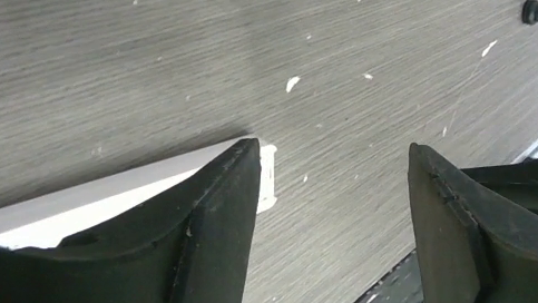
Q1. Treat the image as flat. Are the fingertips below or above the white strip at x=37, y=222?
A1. Above

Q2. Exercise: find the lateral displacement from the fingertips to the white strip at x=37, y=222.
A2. Left by 0.102 metres

